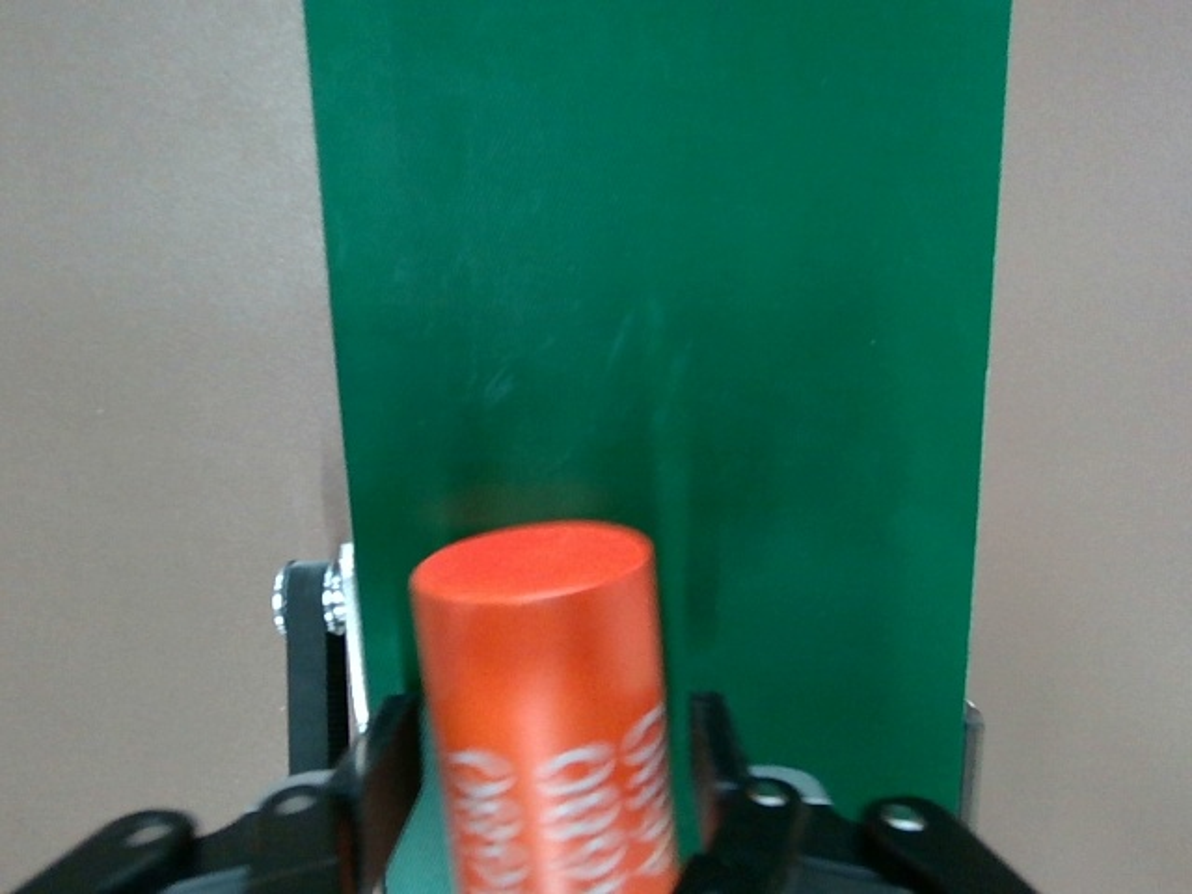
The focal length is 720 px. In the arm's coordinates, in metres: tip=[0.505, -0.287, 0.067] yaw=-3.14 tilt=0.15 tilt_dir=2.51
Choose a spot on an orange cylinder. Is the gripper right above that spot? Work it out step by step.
Orange cylinder: at (535, 615)
Spot straight below the gripper: (556, 728)
Gap right in the image ≈ -0.005 m
Gap up in the image ≈ 0.043 m
Image right, in the arm's axes = (cos(yaw), sin(yaw)) = (cos(-3.14), sin(-3.14)) = (-1.000, -0.002)
Image up, in the arm's axes = (-sin(yaw), cos(yaw)) = (0.002, -1.000)
Move = gap right × image right + gap up × image up = -0.005 × (-1.000, -0.002) + 0.043 × (0.002, -1.000) = (0.005, -0.043) m
Target = tip + move = (0.505, -0.287) + (0.005, -0.043) = (0.510, -0.330) m
Distance to move = √(0.005² + (-0.043)²) = 0.043 m
Lined up (within 0.02 m)? 0.043 ≥ 0.02, so no
